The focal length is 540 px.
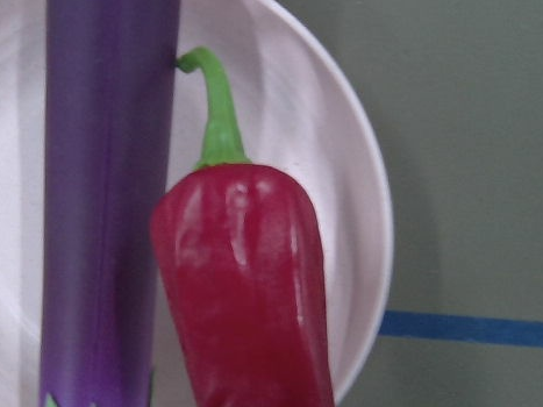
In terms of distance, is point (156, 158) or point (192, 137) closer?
point (156, 158)

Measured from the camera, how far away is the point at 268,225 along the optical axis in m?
0.11

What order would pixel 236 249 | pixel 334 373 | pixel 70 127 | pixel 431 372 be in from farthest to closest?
1. pixel 431 372
2. pixel 334 373
3. pixel 70 127
4. pixel 236 249

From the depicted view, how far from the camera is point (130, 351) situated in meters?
0.17

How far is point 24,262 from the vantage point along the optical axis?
21.8cm

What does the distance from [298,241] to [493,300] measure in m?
0.13

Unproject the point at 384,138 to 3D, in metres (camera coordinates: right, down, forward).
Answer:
(0.044, -0.025, 0.213)

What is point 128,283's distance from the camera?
16.8 cm

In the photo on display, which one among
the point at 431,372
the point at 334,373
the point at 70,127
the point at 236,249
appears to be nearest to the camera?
the point at 236,249

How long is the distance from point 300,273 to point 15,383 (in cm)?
16.2

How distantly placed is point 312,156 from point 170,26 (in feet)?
0.23

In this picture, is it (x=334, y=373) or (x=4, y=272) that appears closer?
(x=334, y=373)

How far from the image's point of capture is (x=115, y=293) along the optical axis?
16.6 centimetres

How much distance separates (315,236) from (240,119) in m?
0.10

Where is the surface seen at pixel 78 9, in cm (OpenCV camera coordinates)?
(-5.5, -5.6, 15.2)

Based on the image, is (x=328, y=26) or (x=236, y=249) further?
(x=328, y=26)

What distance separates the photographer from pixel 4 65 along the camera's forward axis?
20.8 centimetres

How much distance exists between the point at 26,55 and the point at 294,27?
0.11 meters

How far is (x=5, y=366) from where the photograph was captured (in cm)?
21.7

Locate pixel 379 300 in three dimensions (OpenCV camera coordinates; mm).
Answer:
(37, 33, 188)

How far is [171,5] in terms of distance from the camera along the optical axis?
0.17 m

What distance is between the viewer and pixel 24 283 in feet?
0.72

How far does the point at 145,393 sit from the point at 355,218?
0.10 metres
